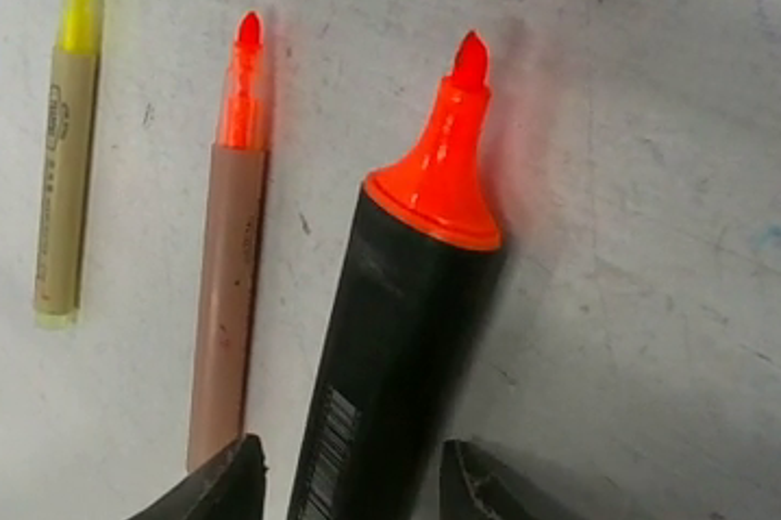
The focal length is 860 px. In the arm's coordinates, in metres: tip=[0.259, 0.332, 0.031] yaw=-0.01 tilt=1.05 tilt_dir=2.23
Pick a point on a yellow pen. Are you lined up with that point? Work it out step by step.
Yellow pen: pixel (77, 40)
Spot straight below the gripper: (356, 460)
Offset right in the picture ≈ -0.112 m
Offset up in the picture ≈ 0.090 m
Picture right, in the arm's axes = (cos(yaw), sin(yaw)) = (cos(-0.01), sin(-0.01)) = (1.000, -0.010)
Picture up, in the arm's axes = (-sin(yaw), cos(yaw)) = (0.010, 1.000)
Move = offset right × picture right + offset up × picture up = -0.112 × (1.000, -0.010) + 0.090 × (0.010, 1.000) = (-0.111, 0.091) m
Goal = tip + move = (0.259, 0.332) + (-0.111, 0.091) = (0.148, 0.423) m
Length of the move = √((-0.111)² + 0.091²) = 0.144 m
Lined up (within 0.02 m)? 0.144 ≥ 0.02, so no
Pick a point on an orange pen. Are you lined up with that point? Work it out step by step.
Orange pen: pixel (242, 138)
Spot straight below the gripper: (356, 460)
Offset right in the picture ≈ -0.040 m
Offset up in the picture ≈ 0.059 m
Picture right, in the arm's axes = (cos(yaw), sin(yaw)) = (cos(-0.01), sin(-0.01)) = (1.000, -0.010)
Picture up, in the arm's axes = (-sin(yaw), cos(yaw)) = (0.010, 1.000)
Move = offset right × picture right + offset up × picture up = -0.040 × (1.000, -0.010) + 0.059 × (0.010, 1.000) = (-0.039, 0.059) m
Goal = tip + move = (0.259, 0.332) + (-0.039, 0.059) = (0.220, 0.391) m
Length of the move = √((-0.039)² + 0.059²) = 0.071 m
Lined up (within 0.02 m)? 0.071 ≥ 0.02, so no
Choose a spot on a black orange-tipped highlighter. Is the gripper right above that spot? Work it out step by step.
Black orange-tipped highlighter: pixel (425, 233)
Spot straight below the gripper: (356, 460)
Offset right in the picture ≈ 0.020 m
Offset up in the picture ≈ 0.039 m
Picture right, in the arm's axes = (cos(yaw), sin(yaw)) = (cos(-0.01), sin(-0.01)) = (1.000, -0.010)
Picture up, in the arm's axes = (-sin(yaw), cos(yaw)) = (0.010, 1.000)
Move = offset right × picture right + offset up × picture up = 0.020 × (1.000, -0.010) + 0.039 × (0.010, 1.000) = (0.020, 0.039) m
Goal = tip + move = (0.259, 0.332) + (0.020, 0.039) = (0.279, 0.371) m
Length of the move = √(0.020² + 0.039²) = 0.044 m
Lined up (within 0.02 m)? 0.044 ≥ 0.02, so no
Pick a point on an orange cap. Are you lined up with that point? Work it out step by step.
Orange cap: pixel (431, 190)
Spot straight below the gripper: (356, 460)
Offset right in the picture ≈ 0.020 m
Offset up in the picture ≈ 0.045 m
Picture right, in the arm's axes = (cos(yaw), sin(yaw)) = (cos(-0.01), sin(-0.01)) = (1.000, -0.010)
Picture up, in the arm's axes = (-sin(yaw), cos(yaw)) = (0.010, 1.000)
Move = offset right × picture right + offset up × picture up = 0.020 × (1.000, -0.010) + 0.045 × (0.010, 1.000) = (0.020, 0.045) m
Goal = tip + move = (0.259, 0.332) + (0.020, 0.045) = (0.279, 0.377) m
Length of the move = √(0.020² + 0.045²) = 0.049 m
Lined up (within 0.02 m)? 0.049 ≥ 0.02, so no
